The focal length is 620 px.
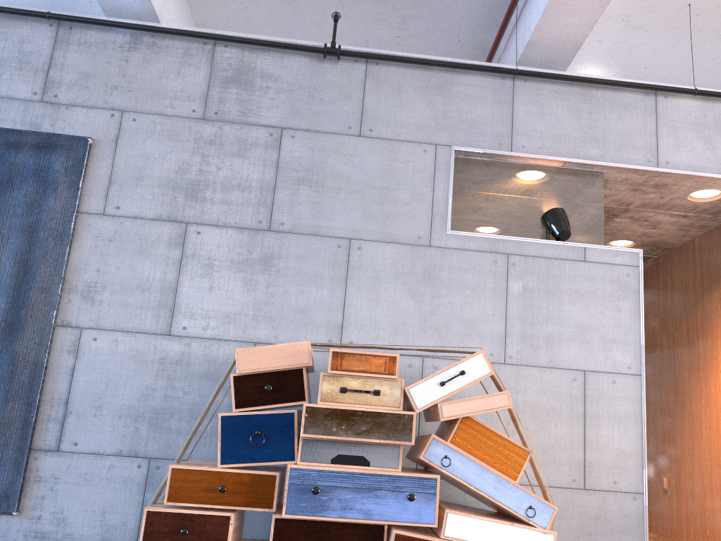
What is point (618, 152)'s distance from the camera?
13.7 ft

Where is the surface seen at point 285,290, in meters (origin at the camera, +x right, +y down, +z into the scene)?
(-0.61, 0.04, 3.77)

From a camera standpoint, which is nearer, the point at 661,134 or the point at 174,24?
the point at 661,134

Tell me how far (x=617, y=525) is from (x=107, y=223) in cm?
352

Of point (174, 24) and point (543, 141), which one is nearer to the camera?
point (543, 141)

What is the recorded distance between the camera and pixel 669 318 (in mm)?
5713

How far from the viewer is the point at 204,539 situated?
280 centimetres

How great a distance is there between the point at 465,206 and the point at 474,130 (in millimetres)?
504

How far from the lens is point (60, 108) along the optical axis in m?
3.91

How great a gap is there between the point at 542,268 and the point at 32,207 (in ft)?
10.3

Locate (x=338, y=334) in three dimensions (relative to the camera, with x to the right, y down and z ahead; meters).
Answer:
(-0.29, 0.30, 3.74)

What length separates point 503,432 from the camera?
12.1 feet

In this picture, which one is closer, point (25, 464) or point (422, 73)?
point (25, 464)

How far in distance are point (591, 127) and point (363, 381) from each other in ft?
8.09

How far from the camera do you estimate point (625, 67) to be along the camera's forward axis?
5188mm

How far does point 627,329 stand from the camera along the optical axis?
3905 mm

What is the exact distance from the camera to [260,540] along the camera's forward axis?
3163 mm

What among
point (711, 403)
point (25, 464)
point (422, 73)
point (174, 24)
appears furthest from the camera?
point (711, 403)

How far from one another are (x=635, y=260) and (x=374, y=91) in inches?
79.7

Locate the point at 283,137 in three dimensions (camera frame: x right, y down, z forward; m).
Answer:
(-0.67, -0.94, 4.00)

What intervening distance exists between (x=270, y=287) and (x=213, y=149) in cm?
96

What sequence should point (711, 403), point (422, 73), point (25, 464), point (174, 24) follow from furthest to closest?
point (711, 403) > point (174, 24) > point (422, 73) > point (25, 464)

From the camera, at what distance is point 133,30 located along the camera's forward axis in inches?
160
